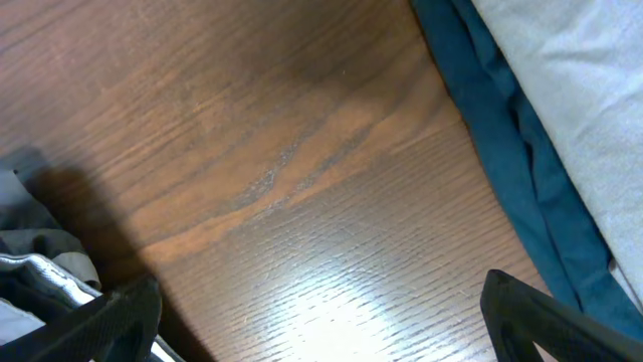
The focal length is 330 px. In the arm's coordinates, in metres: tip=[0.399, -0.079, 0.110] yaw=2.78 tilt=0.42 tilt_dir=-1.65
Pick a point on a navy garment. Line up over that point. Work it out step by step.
Navy garment: at (539, 199)
Going straight down, the gripper lands at: (342, 228)
Error right in the picture ≈ 0.118 m
Error up in the picture ≈ 0.022 m
Picture right, in the arm's axes = (cos(yaw), sin(yaw)) = (cos(2.78), sin(2.78)) = (-0.935, 0.354)
Picture up, in the arm's axes = (-sin(yaw), cos(yaw)) = (-0.354, -0.935)
Move = error right × picture right + error up × picture up = 0.118 × (-0.935, 0.354) + 0.022 × (-0.354, -0.935) = (-0.118, 0.021) m
Target = tip + move = (0.399, -0.079) + (-0.118, 0.021) = (0.281, -0.058) m
Length of the move = √((-0.118)² + 0.021²) = 0.120 m
Lined up already (within 0.02 m)? 0.120 ≥ 0.02, so no
